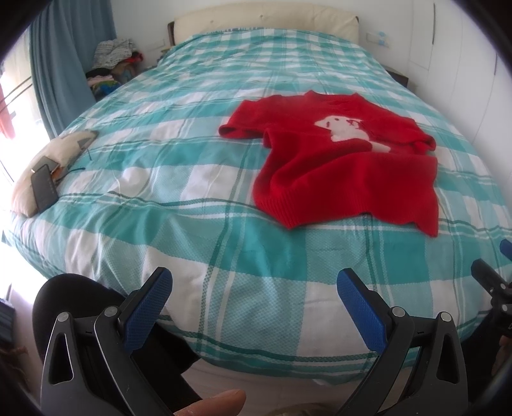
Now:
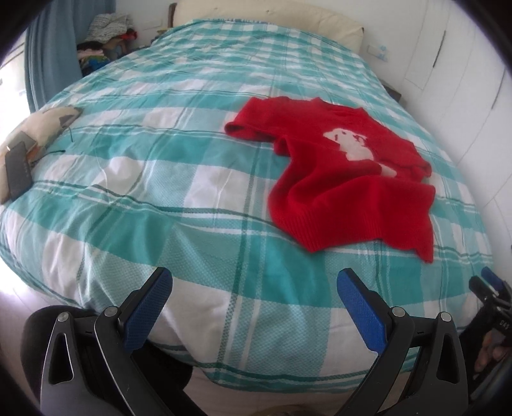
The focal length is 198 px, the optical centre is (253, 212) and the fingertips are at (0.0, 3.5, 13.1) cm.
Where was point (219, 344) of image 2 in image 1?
[199, 314]
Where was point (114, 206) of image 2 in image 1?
[124, 205]
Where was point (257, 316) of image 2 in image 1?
[231, 286]
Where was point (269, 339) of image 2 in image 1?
[242, 310]
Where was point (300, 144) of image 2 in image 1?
[283, 134]
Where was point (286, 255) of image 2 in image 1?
[263, 232]
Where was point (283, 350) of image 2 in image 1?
[255, 322]
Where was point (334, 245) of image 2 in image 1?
[315, 222]
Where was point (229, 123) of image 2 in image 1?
[222, 126]
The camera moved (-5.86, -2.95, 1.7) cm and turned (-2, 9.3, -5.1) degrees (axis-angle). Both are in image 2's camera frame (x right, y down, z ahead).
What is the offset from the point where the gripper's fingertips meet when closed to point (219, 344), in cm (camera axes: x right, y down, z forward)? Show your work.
Same point in image 1: (199, 314)
Lens distortion: too large to triangulate
Depth by eye ≈ 14.1 cm
Right of the camera ≈ -2.9 cm
Down from the camera ≈ 11.4 cm
Offset = (right, down, depth) − fingertips = (-2.9, 11.4, 14.1) − (0.0, 3.5, 13.1) = (-2.9, 7.9, 1.0) cm
If I closed now, would that point be between the fingertips? no
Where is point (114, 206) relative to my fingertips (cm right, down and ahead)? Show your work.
Same point in image 1: (124, 205)
Lens distortion: too large to triangulate
Depth by eye ≈ 19.9 cm
Right of the camera ≈ -17.0 cm
Down from the camera ≈ -0.8 cm
Offset = (right, down, depth) − fingertips = (-17.0, -0.8, 19.9) − (0.0, 3.5, 13.1) = (-17.0, -4.3, 6.8) cm
If I closed now, would that point be between the fingertips? no
